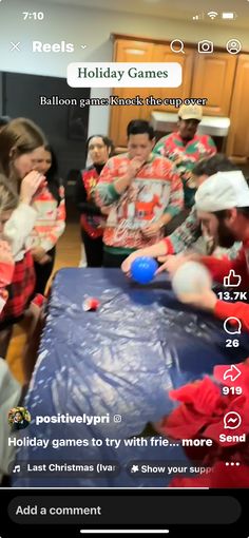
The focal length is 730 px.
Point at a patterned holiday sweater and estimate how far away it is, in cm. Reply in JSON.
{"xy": [137, 200], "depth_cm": 468.0}
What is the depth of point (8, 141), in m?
4.376
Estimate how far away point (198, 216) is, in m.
4.729
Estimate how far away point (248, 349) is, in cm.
467.4
